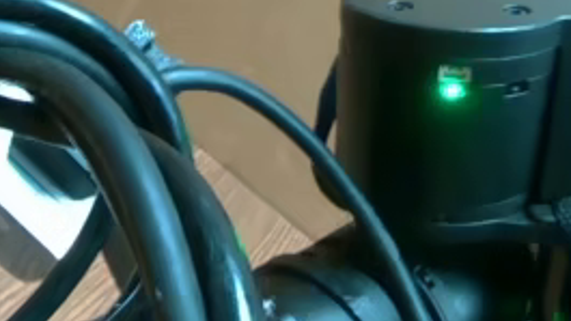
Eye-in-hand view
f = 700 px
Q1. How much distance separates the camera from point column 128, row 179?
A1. about 7.7 centimeters

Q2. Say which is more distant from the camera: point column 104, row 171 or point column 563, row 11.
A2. point column 563, row 11

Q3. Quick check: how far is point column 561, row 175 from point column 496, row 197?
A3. about 1.8 centimeters

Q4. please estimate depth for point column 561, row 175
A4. about 18.4 centimeters

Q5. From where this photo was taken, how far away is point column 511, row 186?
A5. about 18.3 centimeters

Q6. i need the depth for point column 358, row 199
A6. about 18.0 centimeters

